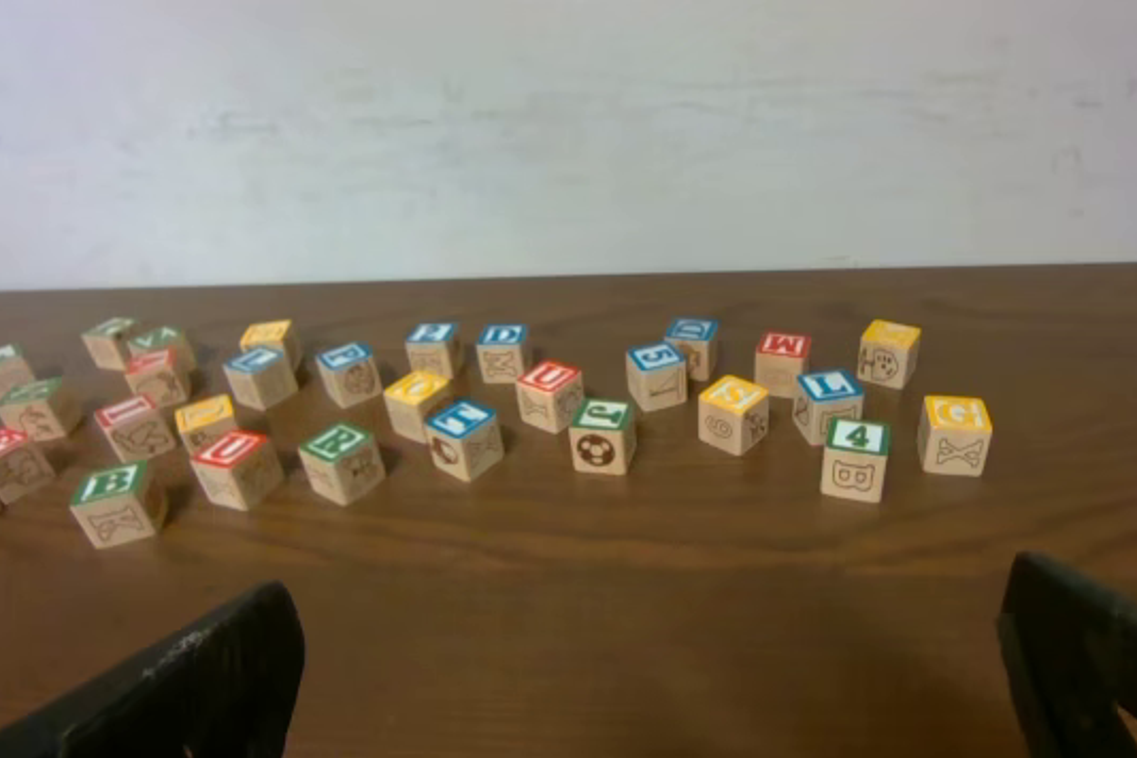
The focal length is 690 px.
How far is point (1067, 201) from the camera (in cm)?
55.9
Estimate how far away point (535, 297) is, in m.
0.596
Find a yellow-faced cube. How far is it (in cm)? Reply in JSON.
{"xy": [950, 439], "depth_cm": 35.5}
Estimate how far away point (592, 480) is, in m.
0.382
